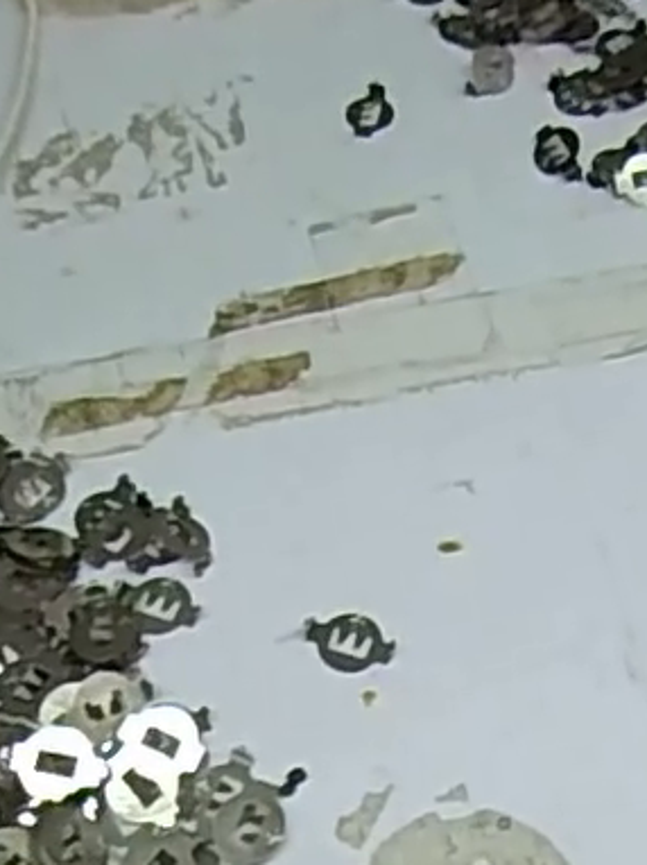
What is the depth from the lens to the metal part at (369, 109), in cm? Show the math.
Edges: (346, 122), (388, 99)
Physical span across the view ≈ 1.7 cm
Span in the image = √((388 - 346)² + (122 - 99)²) = 48 px
Focal length ≈ 1290 px
Depth = focal length · physical span / span in the image = 1290 · 1.7 / 48 = 45.7 cm
